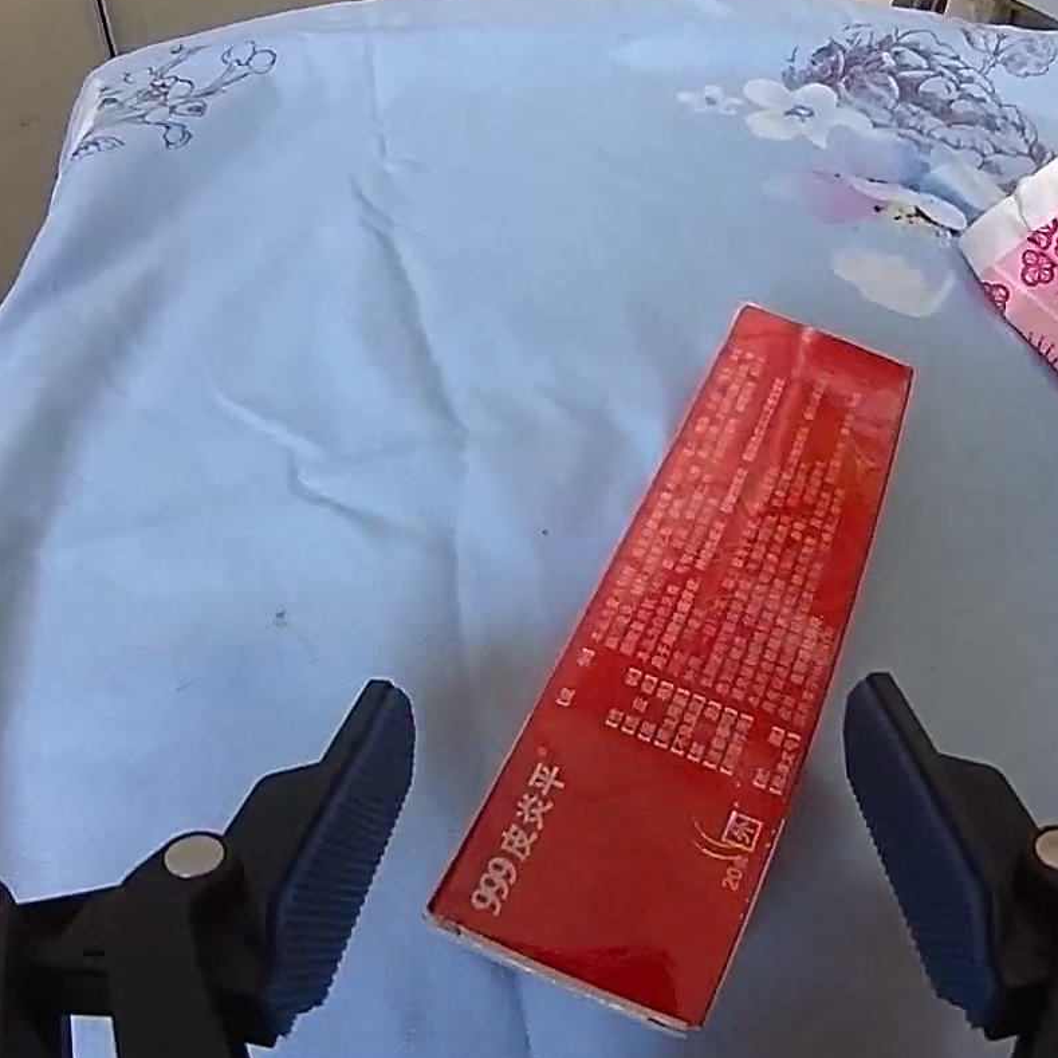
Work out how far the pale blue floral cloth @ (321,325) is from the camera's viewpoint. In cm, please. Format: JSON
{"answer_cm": 19.0}
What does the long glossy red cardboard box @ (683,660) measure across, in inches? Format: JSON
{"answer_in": 1.5}
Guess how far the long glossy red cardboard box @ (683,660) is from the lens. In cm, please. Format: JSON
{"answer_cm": 12.3}
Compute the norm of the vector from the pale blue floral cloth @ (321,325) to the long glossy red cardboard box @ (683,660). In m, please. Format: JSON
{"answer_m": 0.126}
